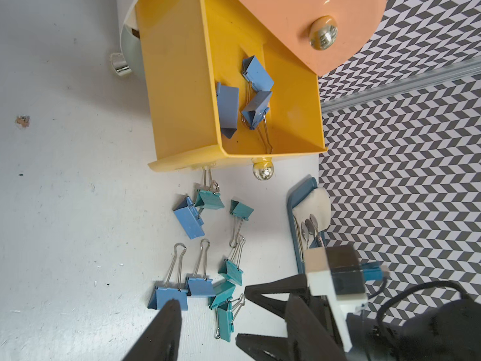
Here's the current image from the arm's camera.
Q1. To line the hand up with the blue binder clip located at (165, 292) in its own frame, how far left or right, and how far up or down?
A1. 0.076 m left / 0.164 m down

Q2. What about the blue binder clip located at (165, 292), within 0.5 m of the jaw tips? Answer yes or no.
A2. yes

